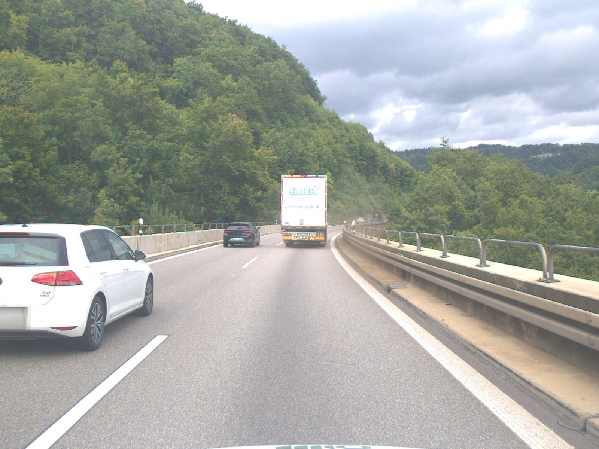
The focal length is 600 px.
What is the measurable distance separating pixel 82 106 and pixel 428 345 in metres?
58.1

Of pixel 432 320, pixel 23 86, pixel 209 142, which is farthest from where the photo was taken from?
pixel 209 142

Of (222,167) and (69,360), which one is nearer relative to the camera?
(69,360)

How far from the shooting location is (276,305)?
11074 millimetres

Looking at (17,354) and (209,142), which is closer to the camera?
(17,354)

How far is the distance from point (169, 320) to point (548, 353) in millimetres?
5367

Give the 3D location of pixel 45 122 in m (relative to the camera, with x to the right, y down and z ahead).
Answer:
(-24.34, -9.36, 57.54)

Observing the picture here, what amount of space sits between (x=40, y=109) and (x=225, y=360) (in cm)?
6064

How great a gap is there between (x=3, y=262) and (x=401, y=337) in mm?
4943

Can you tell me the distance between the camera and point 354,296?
12.6 meters

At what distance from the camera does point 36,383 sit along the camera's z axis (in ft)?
18.0

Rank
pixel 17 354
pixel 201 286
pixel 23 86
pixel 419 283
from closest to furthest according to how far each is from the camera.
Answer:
1. pixel 17 354
2. pixel 419 283
3. pixel 201 286
4. pixel 23 86

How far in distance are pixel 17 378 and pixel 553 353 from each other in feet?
17.6

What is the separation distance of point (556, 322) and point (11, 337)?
517 centimetres

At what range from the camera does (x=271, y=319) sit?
374 inches

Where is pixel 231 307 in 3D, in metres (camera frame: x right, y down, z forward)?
(-1.22, 1.43, 10.86)

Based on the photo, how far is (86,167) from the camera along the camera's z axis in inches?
2320

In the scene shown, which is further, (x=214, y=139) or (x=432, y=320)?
(x=214, y=139)

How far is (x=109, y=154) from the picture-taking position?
196 ft

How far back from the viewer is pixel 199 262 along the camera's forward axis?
2236 cm

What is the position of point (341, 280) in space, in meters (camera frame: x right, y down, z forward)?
(1.11, 1.41, 16.15)

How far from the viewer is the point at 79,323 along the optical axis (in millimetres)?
6383

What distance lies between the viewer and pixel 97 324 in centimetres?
697
